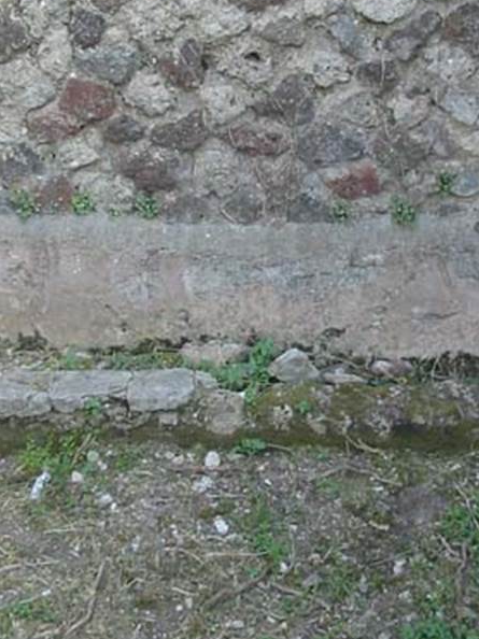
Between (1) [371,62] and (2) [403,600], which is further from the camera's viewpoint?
(1) [371,62]

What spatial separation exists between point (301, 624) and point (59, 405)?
1169 millimetres

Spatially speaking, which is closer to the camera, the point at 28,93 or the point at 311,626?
the point at 311,626

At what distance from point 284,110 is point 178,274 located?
2.33 ft

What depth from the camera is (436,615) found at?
2.88 metres

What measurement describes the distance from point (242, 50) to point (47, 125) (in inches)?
29.7

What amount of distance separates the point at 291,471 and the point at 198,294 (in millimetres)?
805

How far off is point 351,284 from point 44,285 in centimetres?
112

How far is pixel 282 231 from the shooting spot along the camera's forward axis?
12.7ft

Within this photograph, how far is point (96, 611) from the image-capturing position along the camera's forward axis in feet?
9.77

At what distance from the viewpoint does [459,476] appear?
3.42 meters

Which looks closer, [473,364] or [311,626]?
[311,626]

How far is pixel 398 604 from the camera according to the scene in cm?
295

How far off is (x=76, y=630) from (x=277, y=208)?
1.66 meters

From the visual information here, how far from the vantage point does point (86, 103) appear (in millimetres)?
3818

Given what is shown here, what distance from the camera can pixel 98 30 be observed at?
3.73 m

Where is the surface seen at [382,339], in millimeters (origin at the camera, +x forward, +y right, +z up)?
(3912, 525, -73)

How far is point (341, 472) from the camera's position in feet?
11.3

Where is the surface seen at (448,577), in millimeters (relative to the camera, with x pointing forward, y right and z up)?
(3023, 586, -721)

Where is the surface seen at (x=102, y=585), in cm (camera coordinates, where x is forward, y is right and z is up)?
(306, -38, -75)

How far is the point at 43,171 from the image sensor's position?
3903 millimetres
